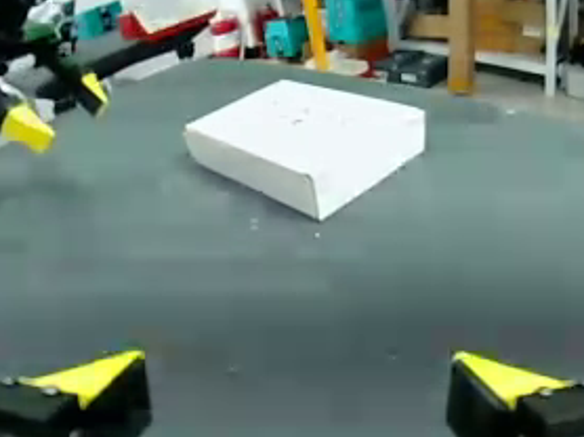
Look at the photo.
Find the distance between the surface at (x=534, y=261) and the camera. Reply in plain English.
The camera sees the surface at (x=534, y=261) at a depth of 27 centimeters.

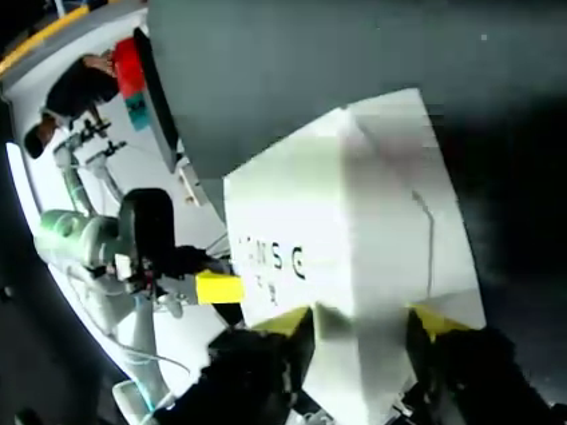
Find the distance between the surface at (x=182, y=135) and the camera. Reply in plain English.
The camera sees the surface at (x=182, y=135) at a depth of 70 centimeters.

